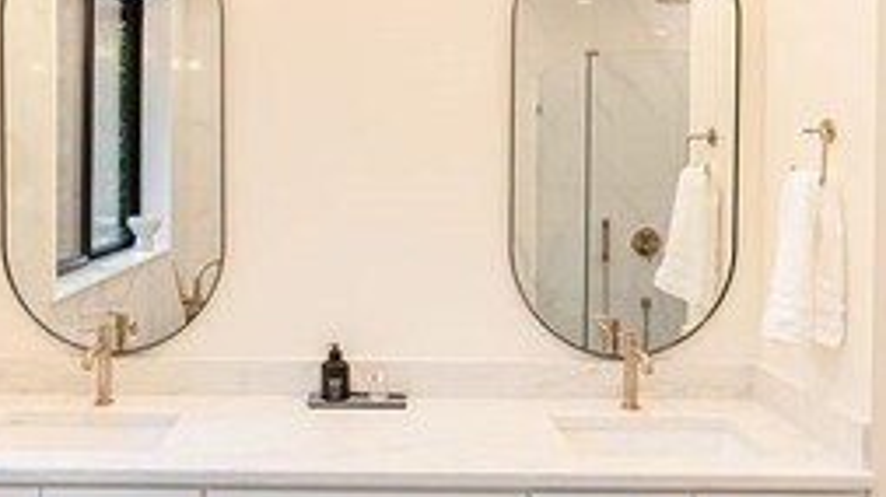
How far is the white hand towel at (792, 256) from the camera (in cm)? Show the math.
Edge pixels: (797, 169), (786, 343)
True size ≈ 38.5 cm
Apparent size = √((797 − 786)² + (343 − 169)²) = 174 px
Focal length ≈ 1020 px
Depth = focal length × true size / apparent size = 1020 × 38.5 / 174 = 225.7 cm
